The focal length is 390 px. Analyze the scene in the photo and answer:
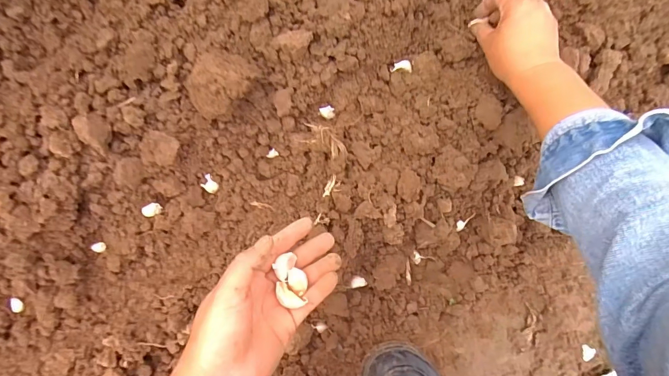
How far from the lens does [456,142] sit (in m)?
0.466

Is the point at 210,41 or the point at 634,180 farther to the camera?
the point at 210,41

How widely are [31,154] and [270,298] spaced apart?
303 millimetres

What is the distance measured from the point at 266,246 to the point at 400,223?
0.623 feet

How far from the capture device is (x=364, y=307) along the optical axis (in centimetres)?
50.7

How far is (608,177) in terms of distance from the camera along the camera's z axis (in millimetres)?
288

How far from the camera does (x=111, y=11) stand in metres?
0.424

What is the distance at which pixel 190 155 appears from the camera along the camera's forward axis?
444 mm

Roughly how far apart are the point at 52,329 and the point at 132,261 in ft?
0.360

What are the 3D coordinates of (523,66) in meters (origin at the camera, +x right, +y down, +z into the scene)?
(0.187, -0.120, 0.381)

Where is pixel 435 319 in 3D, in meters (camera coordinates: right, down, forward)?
(0.129, 0.168, 0.493)

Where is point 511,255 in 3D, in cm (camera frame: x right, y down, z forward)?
(22.8, 8.7, 49.7)

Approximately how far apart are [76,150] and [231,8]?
0.739 feet

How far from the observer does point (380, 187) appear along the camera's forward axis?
0.444 m

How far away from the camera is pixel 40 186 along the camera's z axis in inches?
16.08

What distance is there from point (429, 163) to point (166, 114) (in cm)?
30.5

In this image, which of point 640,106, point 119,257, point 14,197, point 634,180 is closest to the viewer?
point 634,180

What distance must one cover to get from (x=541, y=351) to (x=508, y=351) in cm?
4.6

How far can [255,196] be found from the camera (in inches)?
18.30

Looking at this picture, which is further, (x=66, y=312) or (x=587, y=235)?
(x=66, y=312)

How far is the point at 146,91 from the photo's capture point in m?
0.424

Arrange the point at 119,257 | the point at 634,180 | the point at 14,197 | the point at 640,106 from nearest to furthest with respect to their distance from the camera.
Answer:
the point at 634,180 → the point at 14,197 → the point at 119,257 → the point at 640,106
